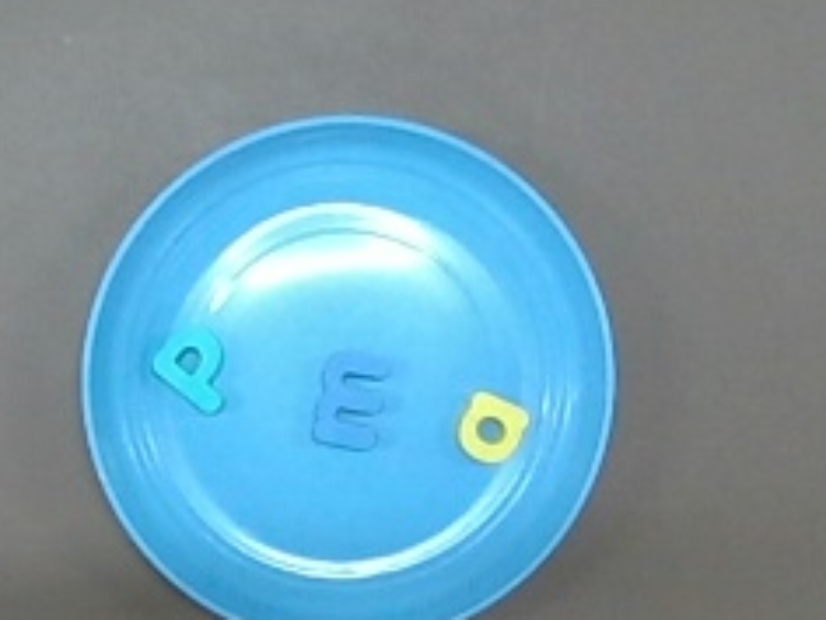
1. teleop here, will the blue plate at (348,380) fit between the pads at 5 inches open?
no
